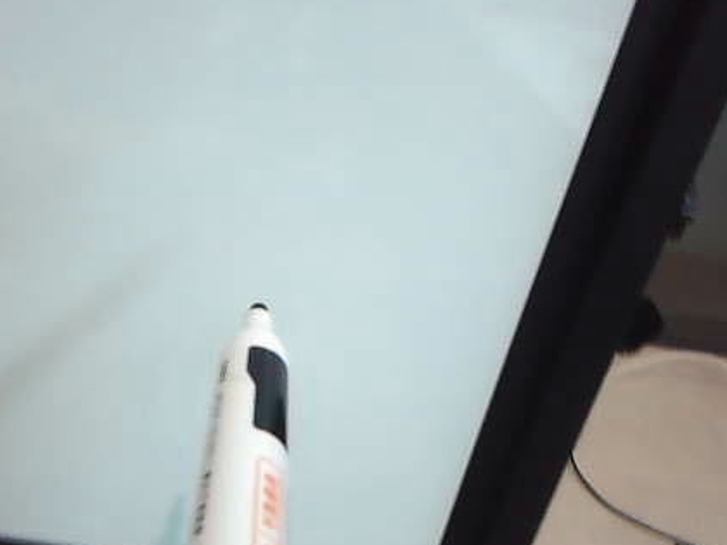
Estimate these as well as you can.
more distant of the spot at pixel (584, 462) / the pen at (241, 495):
The spot at pixel (584, 462).
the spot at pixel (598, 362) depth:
325 millimeters.
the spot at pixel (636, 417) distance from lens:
2058 millimeters.
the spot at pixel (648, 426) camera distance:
2026 millimeters.
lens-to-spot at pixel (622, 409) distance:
2079 millimeters.
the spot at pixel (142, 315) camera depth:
332 millimeters.
